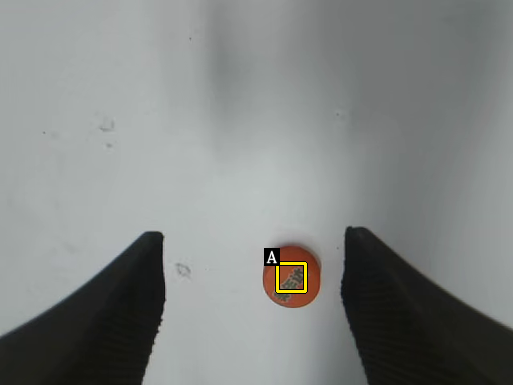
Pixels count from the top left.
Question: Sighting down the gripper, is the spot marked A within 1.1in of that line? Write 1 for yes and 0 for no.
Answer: 0

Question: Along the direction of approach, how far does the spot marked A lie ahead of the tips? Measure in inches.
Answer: 2.3in

